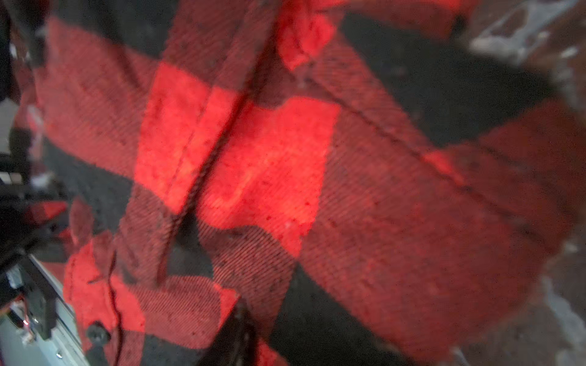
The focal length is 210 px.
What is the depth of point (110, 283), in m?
0.095
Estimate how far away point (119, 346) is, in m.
0.100
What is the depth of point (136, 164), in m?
0.062
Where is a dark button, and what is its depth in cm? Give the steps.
Pixel: (98, 336)
Opposite edges: (90, 325), (105, 344)
Size in the image = sqrt((105 - 90)**2 + (344 - 325)**2) = 24 px
Real size ~ 1.2 cm
Depth = focal length * real size / size in the image = 210 * 1.2 / 24 = 10.5 cm
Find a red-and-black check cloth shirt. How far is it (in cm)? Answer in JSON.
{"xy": [298, 160], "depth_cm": 5.6}
